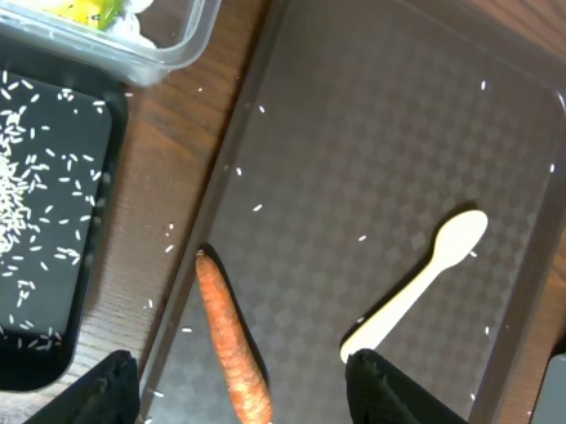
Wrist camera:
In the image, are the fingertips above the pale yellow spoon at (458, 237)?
no
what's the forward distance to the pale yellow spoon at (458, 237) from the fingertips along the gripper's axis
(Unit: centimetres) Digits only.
23.0
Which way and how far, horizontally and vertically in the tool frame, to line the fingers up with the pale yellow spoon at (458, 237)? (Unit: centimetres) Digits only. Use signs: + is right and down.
17.9, 8.8
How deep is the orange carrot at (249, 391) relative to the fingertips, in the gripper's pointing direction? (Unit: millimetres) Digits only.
132
